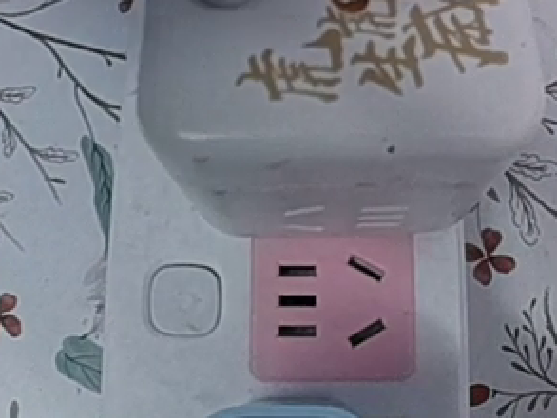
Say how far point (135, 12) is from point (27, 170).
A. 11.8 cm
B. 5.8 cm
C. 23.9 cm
B
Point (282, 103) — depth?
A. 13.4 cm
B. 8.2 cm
B
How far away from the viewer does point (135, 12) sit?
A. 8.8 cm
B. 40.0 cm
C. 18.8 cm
C
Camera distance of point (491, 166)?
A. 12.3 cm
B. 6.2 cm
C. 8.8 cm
C
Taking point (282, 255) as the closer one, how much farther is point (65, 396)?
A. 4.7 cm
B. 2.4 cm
B
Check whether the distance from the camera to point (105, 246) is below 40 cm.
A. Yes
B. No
A
